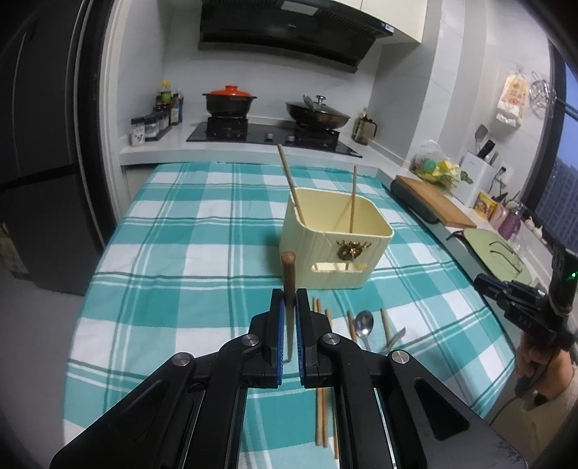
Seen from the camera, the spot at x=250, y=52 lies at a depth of 881 mm.
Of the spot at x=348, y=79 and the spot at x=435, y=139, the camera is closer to the spot at x=435, y=139.
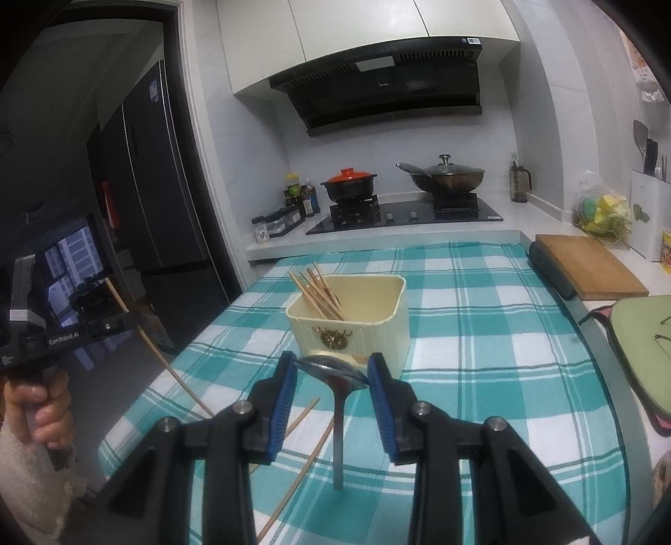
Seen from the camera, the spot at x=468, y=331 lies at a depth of 413 mm.
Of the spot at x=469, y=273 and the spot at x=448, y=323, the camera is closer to the spot at x=448, y=323.
